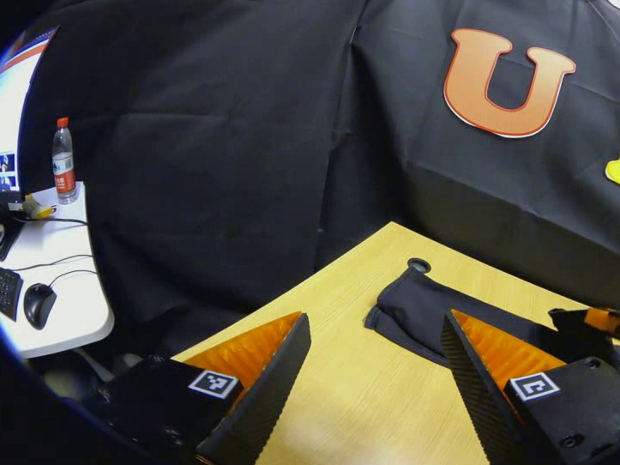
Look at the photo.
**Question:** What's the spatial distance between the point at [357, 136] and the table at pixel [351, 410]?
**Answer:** about 714 mm

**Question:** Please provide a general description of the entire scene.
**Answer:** A gripper with black and orange fingers bearing square black-and-white markers is positioned over a light wood-coloured table, on which a dark piece of fabric lies. Black sheeting covers the background, with an orange letter U attached to it. To the left, a white desk holds a bottle with a red cap, a computer mouse and part of a keyboard.

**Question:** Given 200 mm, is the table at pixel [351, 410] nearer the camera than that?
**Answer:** no

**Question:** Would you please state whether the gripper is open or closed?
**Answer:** The gripper is open.

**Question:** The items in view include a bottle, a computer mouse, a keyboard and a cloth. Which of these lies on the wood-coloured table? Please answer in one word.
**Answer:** Cloth

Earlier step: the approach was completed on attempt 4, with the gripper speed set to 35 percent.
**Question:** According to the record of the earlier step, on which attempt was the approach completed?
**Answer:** Attempt 4

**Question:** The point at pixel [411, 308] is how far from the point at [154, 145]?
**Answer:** about 658 mm

